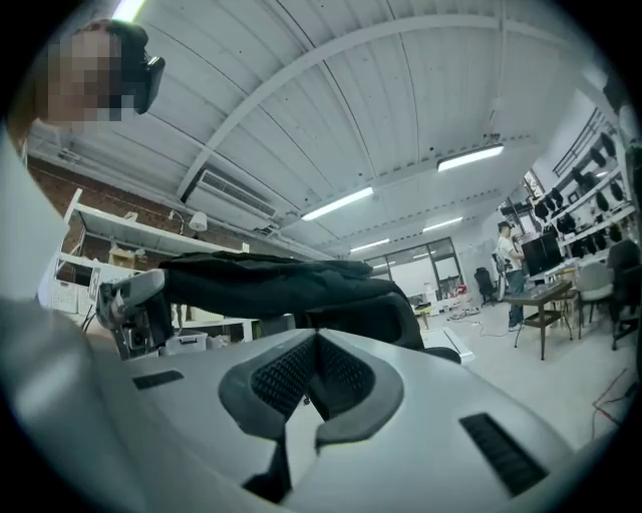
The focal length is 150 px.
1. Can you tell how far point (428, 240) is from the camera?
4.81m
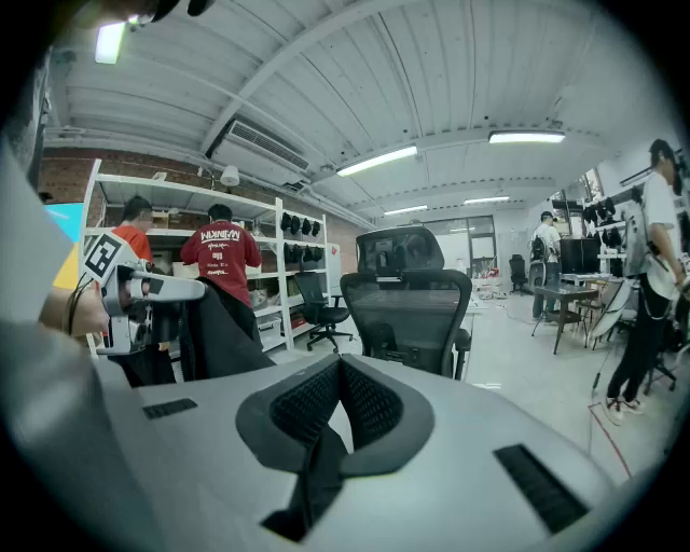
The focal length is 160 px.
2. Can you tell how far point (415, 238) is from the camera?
0.53m
